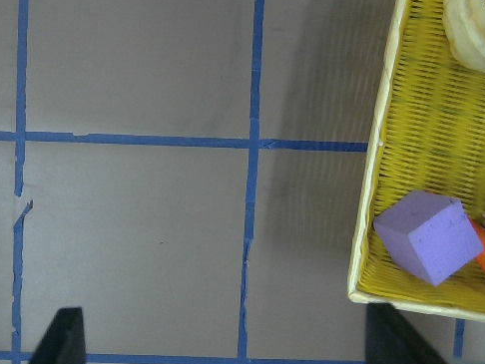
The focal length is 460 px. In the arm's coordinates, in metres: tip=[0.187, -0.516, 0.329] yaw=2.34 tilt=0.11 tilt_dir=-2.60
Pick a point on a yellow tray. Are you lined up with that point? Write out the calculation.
Yellow tray: at (437, 138)
Spot straight below the gripper: (195, 203)
Offset right in the picture ~ 0.254 m
Offset up in the picture ~ 0.063 m
Picture right, in the arm's axes = (cos(yaw), sin(yaw)) = (cos(2.34), sin(2.34)) = (-0.696, 0.718)
Picture up, in the arm's axes = (-sin(yaw), cos(yaw)) = (-0.718, -0.696)
Move = offset right * picture right + offset up * picture up = 0.254 * (-0.696, 0.718) + 0.063 * (-0.718, -0.696) = (-0.222, 0.139) m
Target = tip + move = (0.187, -0.516) + (-0.222, 0.139) = (-0.035, -0.377) m
Length of the move = sqrt((-0.222)**2 + 0.139**2) = 0.262 m
Lined up (within 0.02 m)? 0.262 >= 0.02, so no
